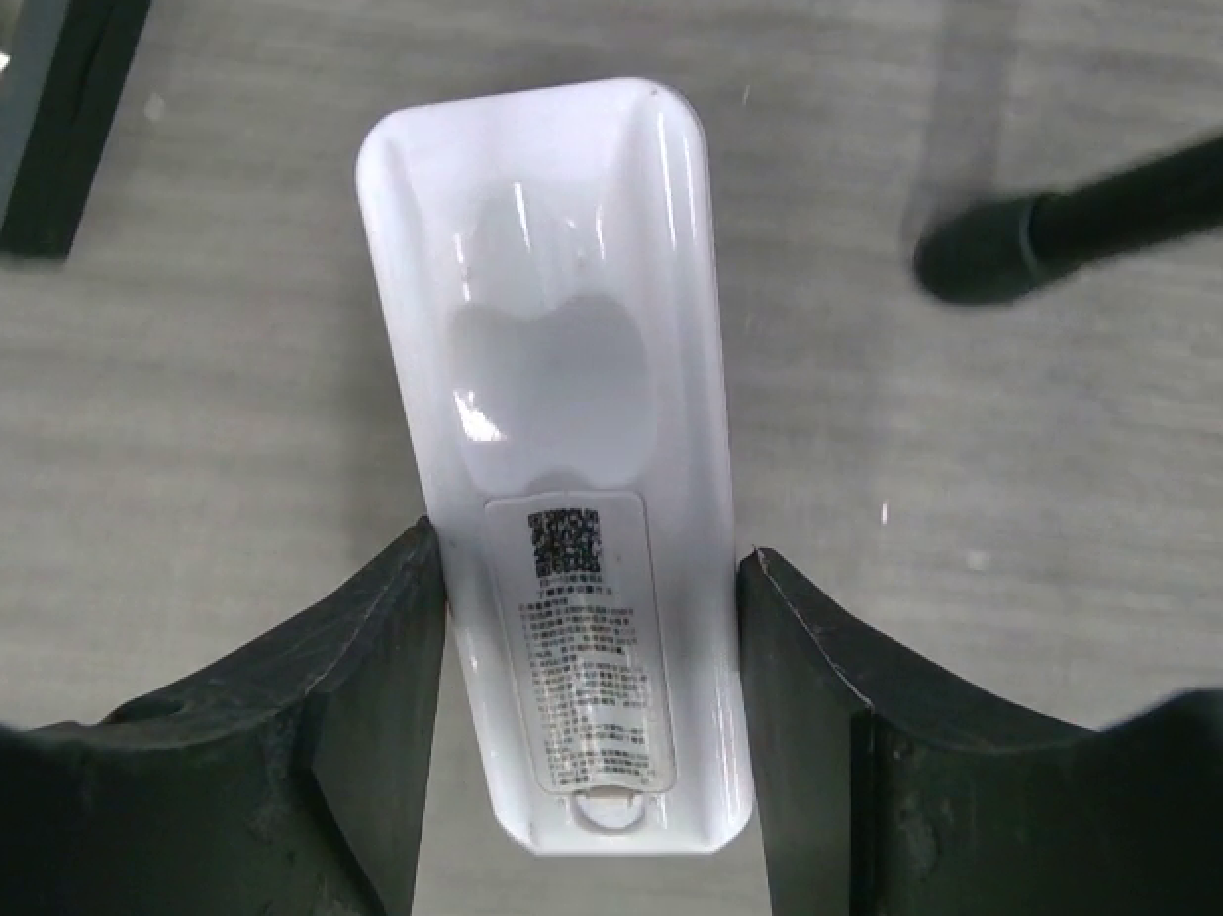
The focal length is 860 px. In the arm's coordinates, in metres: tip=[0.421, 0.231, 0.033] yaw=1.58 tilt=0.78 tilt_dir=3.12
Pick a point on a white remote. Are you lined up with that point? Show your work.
White remote: at (553, 285)
Going straight down, the gripper lands at: (596, 564)
Error right in the picture ≈ -0.006 m
Error up in the picture ≈ 0.046 m
Picture right, in the arm's axes = (cos(yaw), sin(yaw)) = (cos(1.58), sin(1.58)) = (-0.009, 1.000)
Picture up, in the arm's axes = (-sin(yaw), cos(yaw)) = (-1.000, -0.009)
Move = error right · picture right + error up · picture up = -0.006 · (-0.009, 1.000) + 0.046 · (-1.000, -0.009) = (-0.046, -0.006) m
Goal = tip + move = (0.421, 0.231) + (-0.046, -0.006) = (0.375, 0.225) m
Distance to move = √((-0.046)² + (-0.006)²) = 0.046 m
Lined up (within 0.02 m)? 0.046 ≥ 0.02, so no
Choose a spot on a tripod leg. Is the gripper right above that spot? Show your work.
Tripod leg: at (1198, 159)
Going straight down, the gripper lands at: (596, 564)
Error right in the picture ≈ 0.079 m
Error up in the picture ≈ 0.061 m
Picture right, in the arm's axes = (cos(yaw), sin(yaw)) = (cos(1.58), sin(1.58)) = (-0.009, 1.000)
Picture up, in the arm's axes = (-sin(yaw), cos(yaw)) = (-1.000, -0.009)
Move = error right · picture right + error up · picture up = 0.079 · (-0.009, 1.000) + 0.061 · (-1.000, -0.009) = (-0.062, 0.078) m
Goal = tip + move = (0.421, 0.231) + (-0.062, 0.078) = (0.359, 0.309) m
Distance to move = √((-0.062)² + 0.078²) = 0.100 m
Lined up (within 0.02 m)? 0.100 ≥ 0.02, so no
